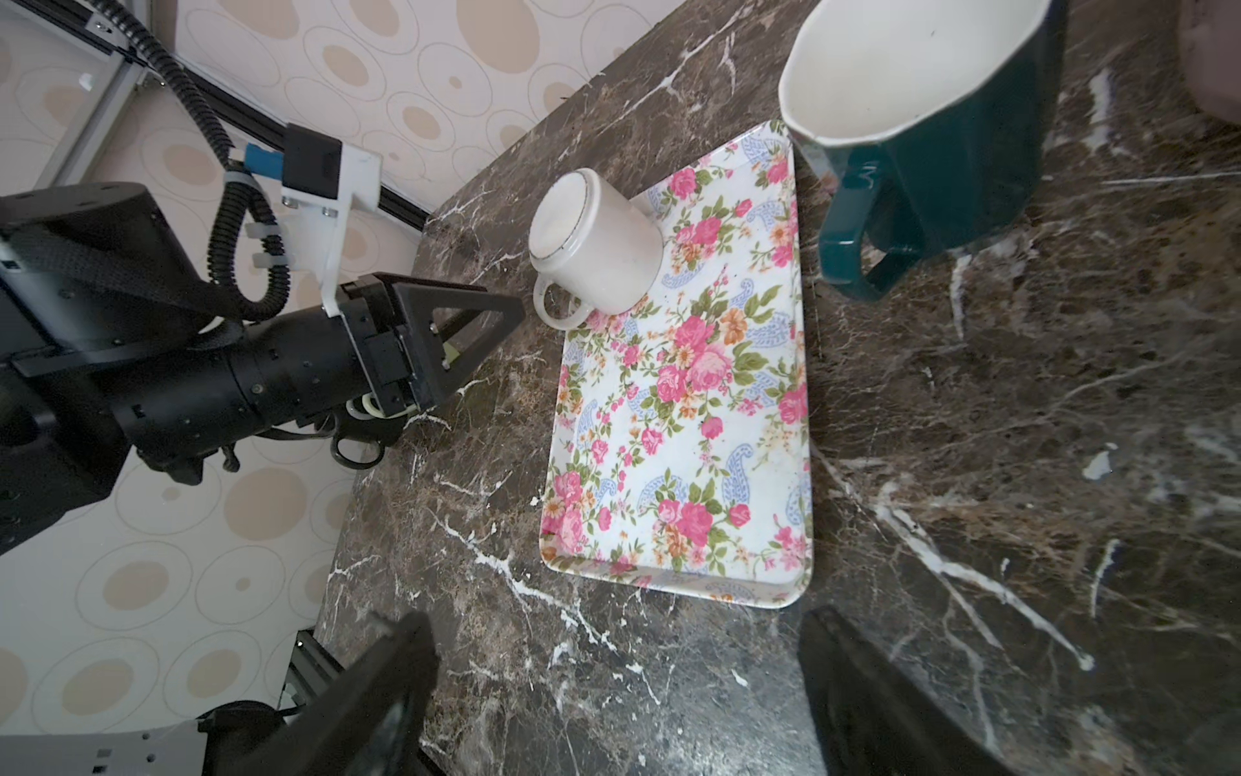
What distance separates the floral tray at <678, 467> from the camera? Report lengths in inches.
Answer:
~11.5 in
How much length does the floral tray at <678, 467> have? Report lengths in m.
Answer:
~0.298 m
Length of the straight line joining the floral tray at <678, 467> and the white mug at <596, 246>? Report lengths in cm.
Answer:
~15.9 cm
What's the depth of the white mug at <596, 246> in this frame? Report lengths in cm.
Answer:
~31.8 cm
